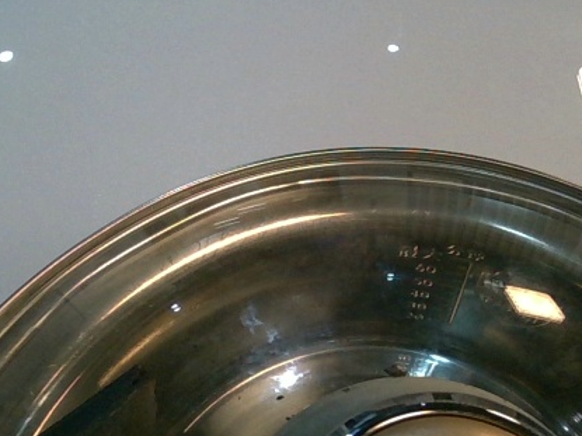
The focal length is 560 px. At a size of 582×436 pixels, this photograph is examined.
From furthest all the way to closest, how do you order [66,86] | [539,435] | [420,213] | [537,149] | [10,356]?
[66,86], [537,149], [420,213], [10,356], [539,435]

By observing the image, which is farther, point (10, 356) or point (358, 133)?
point (358, 133)

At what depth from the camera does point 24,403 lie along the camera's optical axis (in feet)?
0.493

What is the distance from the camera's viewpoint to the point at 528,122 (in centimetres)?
39.5

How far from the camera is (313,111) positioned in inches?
16.39

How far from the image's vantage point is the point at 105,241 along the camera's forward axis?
0.535ft

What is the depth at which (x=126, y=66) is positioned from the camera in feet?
1.520

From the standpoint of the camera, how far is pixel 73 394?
157mm

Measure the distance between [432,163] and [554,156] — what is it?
0.777 feet

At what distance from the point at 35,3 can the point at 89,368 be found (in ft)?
1.509

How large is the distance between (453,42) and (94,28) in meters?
0.297

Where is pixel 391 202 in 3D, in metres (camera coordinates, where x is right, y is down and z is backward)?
(0.032, -0.005, -0.178)

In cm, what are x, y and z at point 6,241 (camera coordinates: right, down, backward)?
(-17.8, 1.6, -36.3)

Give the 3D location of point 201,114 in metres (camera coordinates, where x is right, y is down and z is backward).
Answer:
(-0.064, -0.075, -0.423)

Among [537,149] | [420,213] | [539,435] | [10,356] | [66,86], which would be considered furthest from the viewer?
[66,86]

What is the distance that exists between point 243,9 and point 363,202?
37.0 centimetres

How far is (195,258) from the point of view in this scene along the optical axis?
17.2 centimetres

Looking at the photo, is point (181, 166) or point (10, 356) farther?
point (181, 166)

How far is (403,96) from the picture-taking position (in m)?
0.419

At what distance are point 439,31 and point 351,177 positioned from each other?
33.2 cm

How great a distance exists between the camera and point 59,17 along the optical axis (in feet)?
1.671

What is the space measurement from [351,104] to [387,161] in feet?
0.807
